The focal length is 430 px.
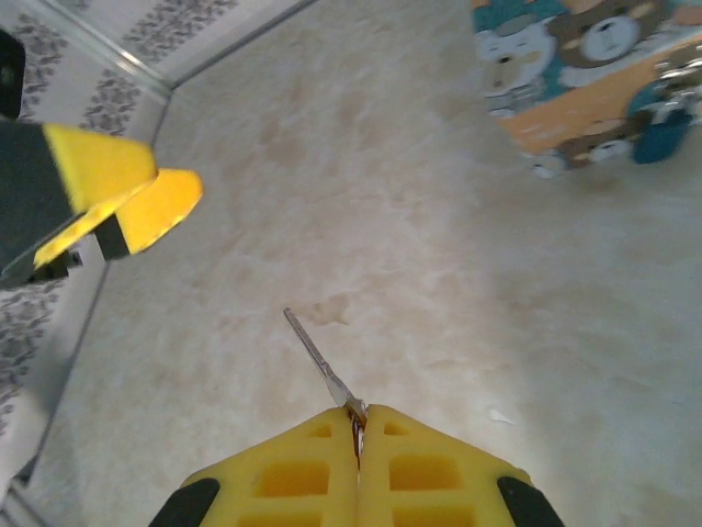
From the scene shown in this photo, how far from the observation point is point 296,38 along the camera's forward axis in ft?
1.898

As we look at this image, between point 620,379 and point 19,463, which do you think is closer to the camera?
point 620,379

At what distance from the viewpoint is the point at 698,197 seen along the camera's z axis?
0.747 ft

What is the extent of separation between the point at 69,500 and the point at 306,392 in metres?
0.402

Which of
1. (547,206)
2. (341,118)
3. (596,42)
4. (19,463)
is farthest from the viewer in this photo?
(19,463)

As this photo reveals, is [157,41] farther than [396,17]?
Yes

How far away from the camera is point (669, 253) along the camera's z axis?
0.227m

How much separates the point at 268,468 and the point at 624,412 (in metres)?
0.214

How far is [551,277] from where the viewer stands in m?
0.262

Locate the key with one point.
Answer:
(319, 356)

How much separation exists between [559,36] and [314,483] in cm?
25.4

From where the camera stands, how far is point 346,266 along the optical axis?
0.373 meters

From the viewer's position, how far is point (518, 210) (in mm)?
290

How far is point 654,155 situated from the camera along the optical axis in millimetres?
237

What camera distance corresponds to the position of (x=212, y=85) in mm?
709

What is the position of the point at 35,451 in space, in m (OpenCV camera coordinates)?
(-0.503, 0.293, 0.681)

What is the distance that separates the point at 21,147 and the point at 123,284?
0.548m

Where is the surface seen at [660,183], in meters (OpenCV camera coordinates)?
(0.175, -0.048, 0.241)

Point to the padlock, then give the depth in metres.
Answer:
[663,134], 0.226 metres
